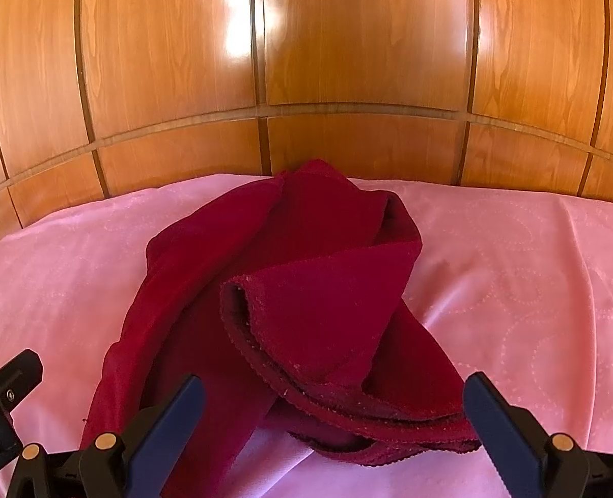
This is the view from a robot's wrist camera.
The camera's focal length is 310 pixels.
Prompt: Measure the surface at (326, 392) to the surface at (521, 202), straight line.
Response: 50.5 cm

Prompt: Measure the surface at (576, 415) to the surface at (247, 117), straight line.
Response: 68.5 cm

Prompt: Measure the surface at (342, 58) to the surface at (226, 361), straight line.
Response: 55.7 cm

